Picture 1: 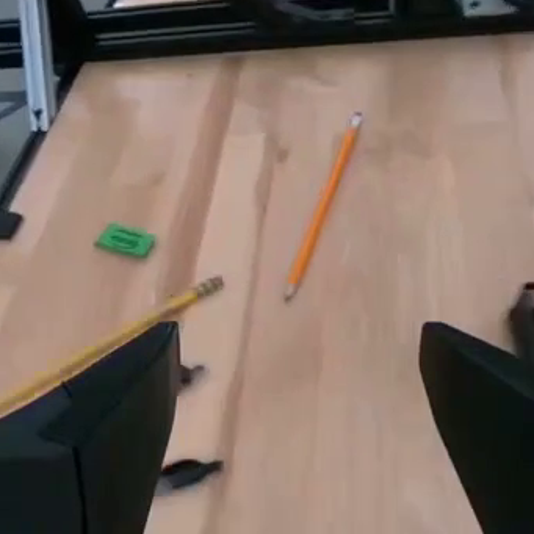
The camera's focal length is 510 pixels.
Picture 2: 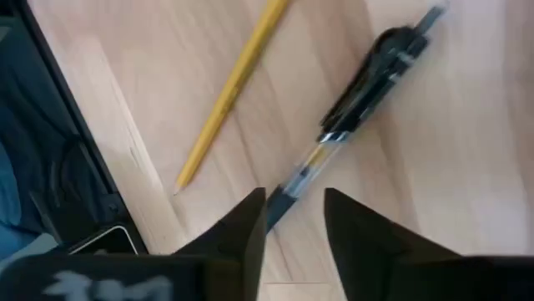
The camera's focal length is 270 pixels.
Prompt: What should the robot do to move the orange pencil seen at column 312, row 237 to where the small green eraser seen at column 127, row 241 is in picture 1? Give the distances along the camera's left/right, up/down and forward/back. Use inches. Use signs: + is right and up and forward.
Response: -5.4, -0.1, +0.9

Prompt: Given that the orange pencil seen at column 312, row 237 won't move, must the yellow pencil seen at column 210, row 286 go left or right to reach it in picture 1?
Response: right

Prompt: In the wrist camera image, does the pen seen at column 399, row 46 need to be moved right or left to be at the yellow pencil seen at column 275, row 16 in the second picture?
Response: left

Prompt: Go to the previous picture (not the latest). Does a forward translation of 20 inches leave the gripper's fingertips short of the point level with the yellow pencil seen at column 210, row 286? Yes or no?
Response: no

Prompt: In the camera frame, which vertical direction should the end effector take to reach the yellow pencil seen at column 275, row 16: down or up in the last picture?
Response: up

